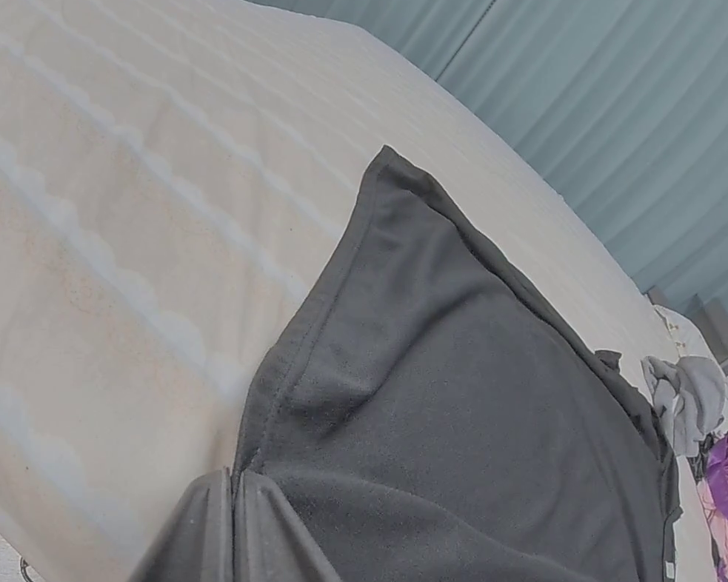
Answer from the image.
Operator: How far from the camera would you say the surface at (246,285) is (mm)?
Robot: About 195 millimetres from the camera.
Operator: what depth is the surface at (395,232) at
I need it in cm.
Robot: I'd say 31.5 centimetres.
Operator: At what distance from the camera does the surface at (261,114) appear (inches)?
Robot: 12.6 inches from the camera.
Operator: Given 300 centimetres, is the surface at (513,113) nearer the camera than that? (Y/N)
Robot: Y
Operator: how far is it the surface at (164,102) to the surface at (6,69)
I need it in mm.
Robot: About 122 millimetres.
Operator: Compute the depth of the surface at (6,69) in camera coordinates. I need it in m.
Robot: The depth is 0.162 metres.
